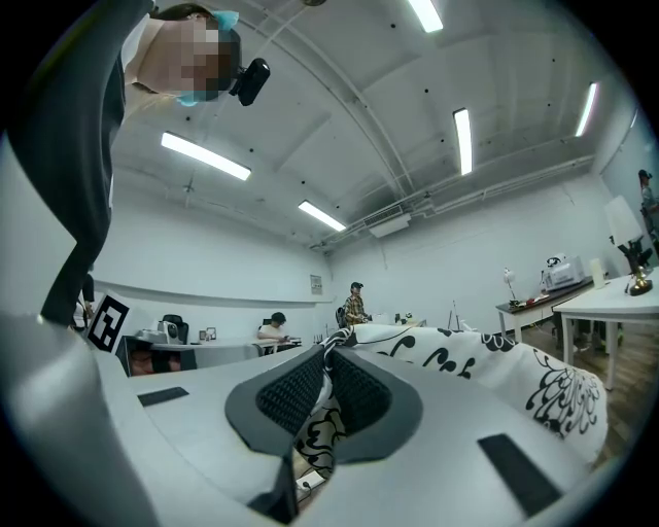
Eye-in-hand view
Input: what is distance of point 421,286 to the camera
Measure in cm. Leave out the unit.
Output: 324.7
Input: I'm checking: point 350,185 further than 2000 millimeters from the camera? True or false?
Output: True.
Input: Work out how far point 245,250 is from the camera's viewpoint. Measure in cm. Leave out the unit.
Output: 299.3
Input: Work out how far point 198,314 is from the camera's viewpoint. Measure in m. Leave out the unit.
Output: 2.069
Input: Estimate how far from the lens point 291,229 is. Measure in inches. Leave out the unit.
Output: 144.9
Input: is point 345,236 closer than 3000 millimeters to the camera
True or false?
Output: False.
